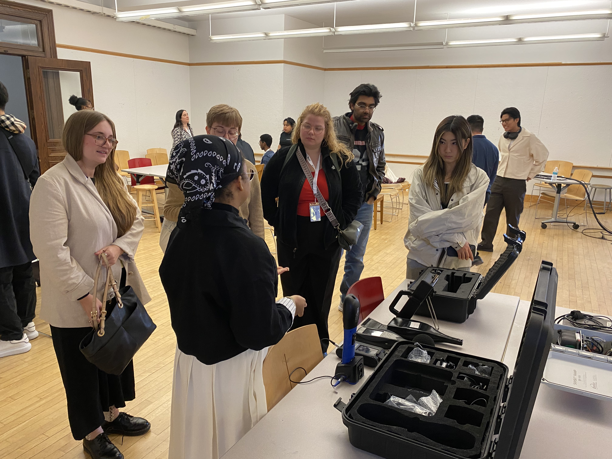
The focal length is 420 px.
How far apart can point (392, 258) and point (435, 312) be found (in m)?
3.45

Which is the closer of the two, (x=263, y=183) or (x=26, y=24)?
(x=263, y=183)

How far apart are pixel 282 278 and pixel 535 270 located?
143 inches

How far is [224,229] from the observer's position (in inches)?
48.4

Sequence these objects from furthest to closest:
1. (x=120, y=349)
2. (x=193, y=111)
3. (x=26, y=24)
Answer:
(x=193, y=111) > (x=26, y=24) > (x=120, y=349)

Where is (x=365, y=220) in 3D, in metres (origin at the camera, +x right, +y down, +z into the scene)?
(0.48, -0.07, 3.41)

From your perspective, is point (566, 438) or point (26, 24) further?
point (26, 24)

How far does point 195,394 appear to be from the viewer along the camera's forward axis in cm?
141

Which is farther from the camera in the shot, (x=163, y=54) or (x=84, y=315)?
(x=163, y=54)

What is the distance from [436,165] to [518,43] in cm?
715

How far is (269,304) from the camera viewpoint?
1.24 meters

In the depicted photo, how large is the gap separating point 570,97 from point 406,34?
3.53 metres

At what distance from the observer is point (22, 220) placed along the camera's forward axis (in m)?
2.75

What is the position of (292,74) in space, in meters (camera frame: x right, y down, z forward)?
(-0.29, -3.35, 9.19)

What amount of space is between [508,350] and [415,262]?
0.87 m

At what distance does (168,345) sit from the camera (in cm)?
300

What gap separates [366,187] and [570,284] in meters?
2.77

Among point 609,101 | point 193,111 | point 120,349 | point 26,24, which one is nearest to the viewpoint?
point 120,349

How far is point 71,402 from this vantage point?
1.82m

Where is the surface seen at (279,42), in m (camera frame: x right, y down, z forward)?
(-0.55, -3.87, 8.81)

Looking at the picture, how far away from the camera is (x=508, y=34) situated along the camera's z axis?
27.7 ft

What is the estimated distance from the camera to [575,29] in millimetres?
7988

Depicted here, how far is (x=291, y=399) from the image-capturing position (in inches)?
50.7
